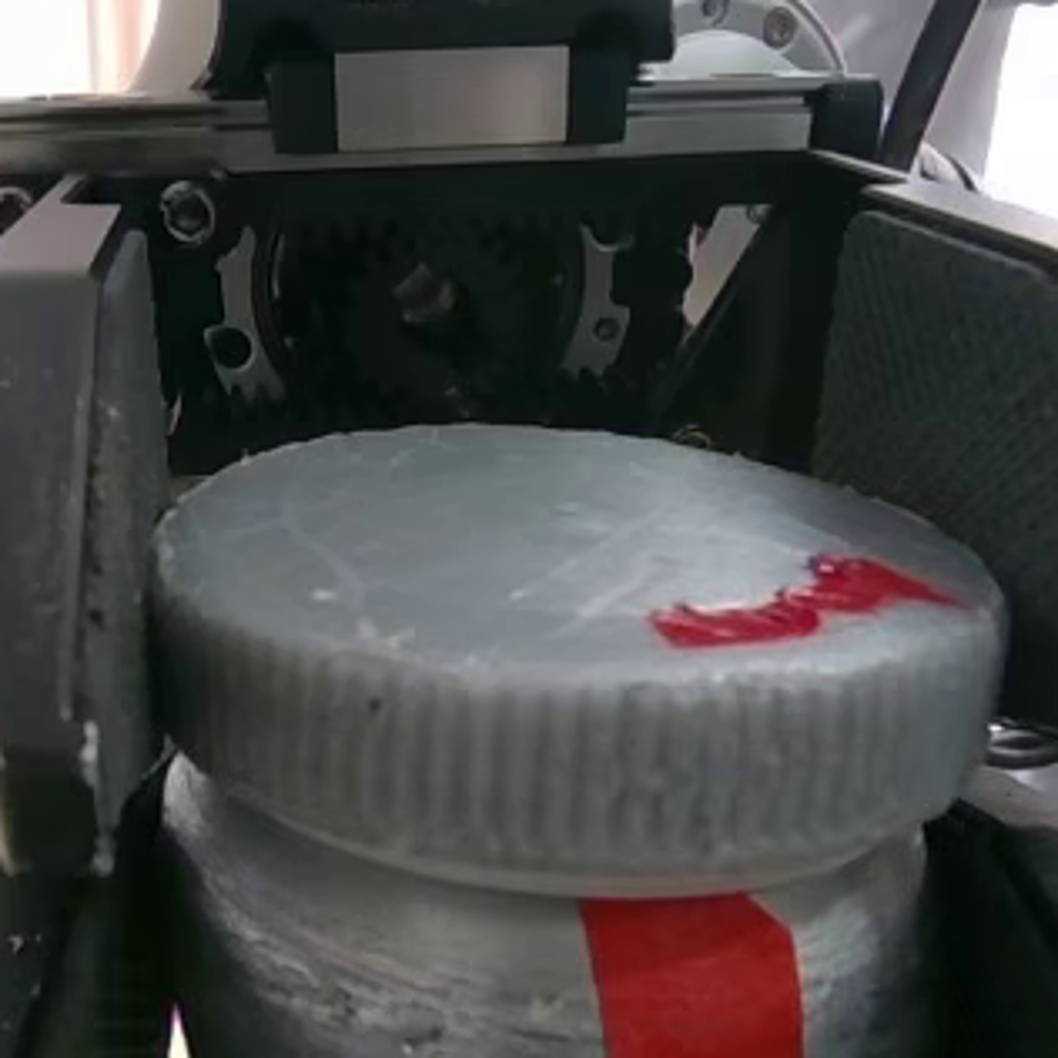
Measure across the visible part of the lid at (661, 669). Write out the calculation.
True size ≈ 4.3 cm
Endpoints: (156, 622), (992, 700)
Size in pixels = √((992 - 156)² + (700 - 622)²) = 840 px
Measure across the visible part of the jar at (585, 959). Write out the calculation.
True size ≈ 4.3 cm
Endpoints: (172, 959), (932, 959)
Size in pixels = 932 - 172 = 760 px
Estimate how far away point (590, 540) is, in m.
0.074
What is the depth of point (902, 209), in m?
0.093
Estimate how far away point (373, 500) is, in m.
0.082
